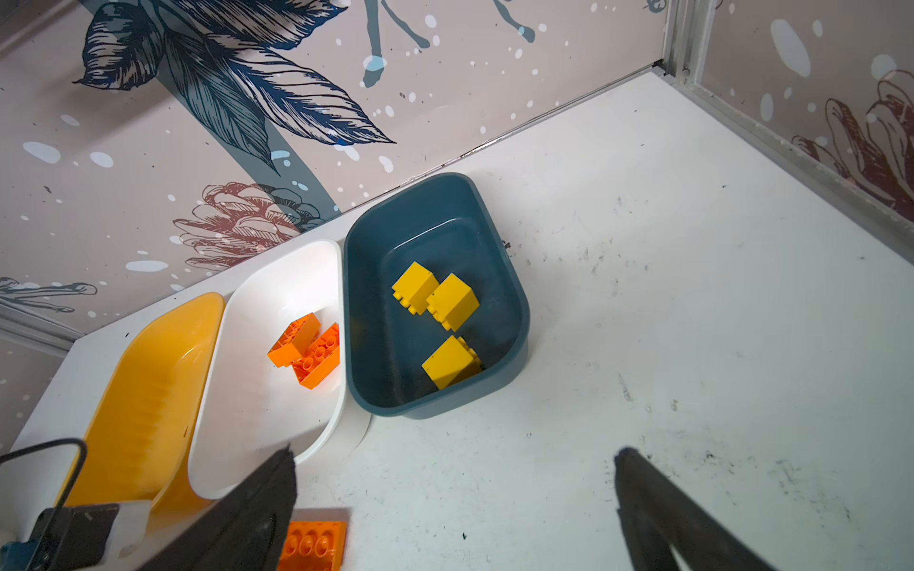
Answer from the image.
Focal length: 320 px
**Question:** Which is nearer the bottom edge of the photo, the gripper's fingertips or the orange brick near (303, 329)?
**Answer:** The gripper's fingertips.

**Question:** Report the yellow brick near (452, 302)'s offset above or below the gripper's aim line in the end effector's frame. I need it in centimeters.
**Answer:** Down by 7.3 centimetres.

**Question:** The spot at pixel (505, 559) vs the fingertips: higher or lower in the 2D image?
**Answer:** Lower.

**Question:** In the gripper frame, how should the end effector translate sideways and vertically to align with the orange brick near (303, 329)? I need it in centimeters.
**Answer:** Left by 17.0 centimetres, then down by 12.3 centimetres.

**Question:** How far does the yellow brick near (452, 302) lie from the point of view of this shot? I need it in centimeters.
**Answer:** 31.6 centimetres.

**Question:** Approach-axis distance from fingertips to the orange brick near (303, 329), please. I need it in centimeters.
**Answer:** 24.2 centimetres.

